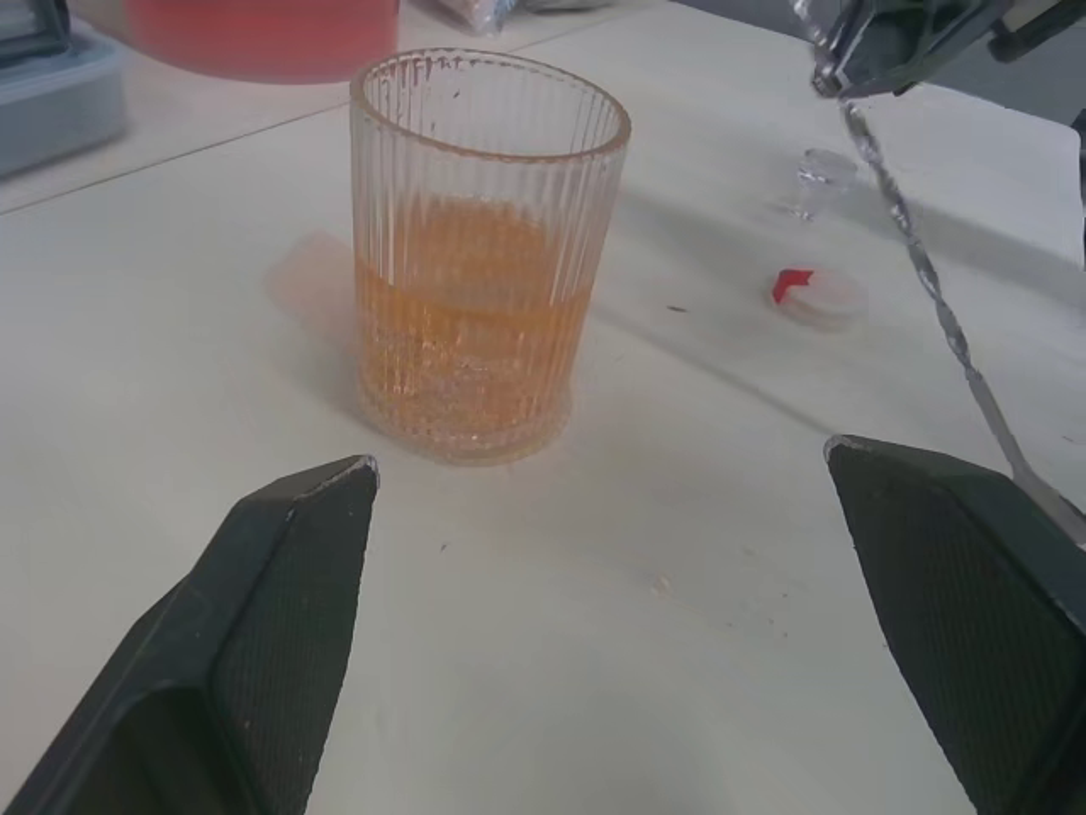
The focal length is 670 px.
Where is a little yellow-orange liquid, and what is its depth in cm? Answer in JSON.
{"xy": [469, 313], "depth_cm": 17.0}
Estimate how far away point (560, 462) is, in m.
0.209
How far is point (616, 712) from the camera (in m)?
0.152
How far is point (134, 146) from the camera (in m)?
0.312
